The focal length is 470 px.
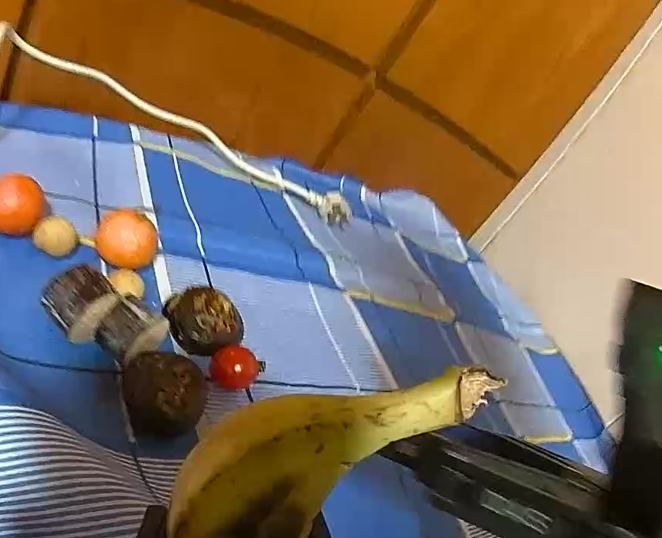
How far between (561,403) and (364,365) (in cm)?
39.1

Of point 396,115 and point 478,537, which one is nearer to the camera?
point 478,537

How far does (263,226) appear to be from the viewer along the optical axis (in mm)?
425

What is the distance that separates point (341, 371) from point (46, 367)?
0.20 metres

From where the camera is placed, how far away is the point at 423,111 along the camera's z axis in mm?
626

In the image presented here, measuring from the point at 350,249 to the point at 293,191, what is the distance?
0.09 metres

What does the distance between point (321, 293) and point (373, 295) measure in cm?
7.5

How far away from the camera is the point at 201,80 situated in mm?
475

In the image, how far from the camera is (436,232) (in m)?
0.72

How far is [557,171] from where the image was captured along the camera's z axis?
0.77 meters

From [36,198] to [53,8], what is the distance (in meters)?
0.26

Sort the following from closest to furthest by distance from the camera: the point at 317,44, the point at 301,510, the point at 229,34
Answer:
the point at 301,510 → the point at 229,34 → the point at 317,44

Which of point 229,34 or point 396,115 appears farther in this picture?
point 396,115

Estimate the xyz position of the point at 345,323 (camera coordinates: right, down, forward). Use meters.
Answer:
(0.012, 0.044, 0.379)

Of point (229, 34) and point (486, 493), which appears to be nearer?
point (486, 493)

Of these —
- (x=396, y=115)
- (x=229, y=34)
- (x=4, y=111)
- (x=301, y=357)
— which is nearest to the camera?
(x=301, y=357)

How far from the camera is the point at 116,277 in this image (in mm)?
245

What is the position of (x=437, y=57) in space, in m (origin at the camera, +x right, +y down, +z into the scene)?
(0.149, -0.284, 0.571)

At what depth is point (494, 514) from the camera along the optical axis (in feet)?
0.44

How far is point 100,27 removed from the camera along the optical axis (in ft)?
1.26

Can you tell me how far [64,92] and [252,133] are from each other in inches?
8.69

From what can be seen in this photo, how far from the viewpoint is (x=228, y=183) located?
1.478ft

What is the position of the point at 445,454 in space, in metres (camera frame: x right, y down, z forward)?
(0.046, 0.067, 0.167)
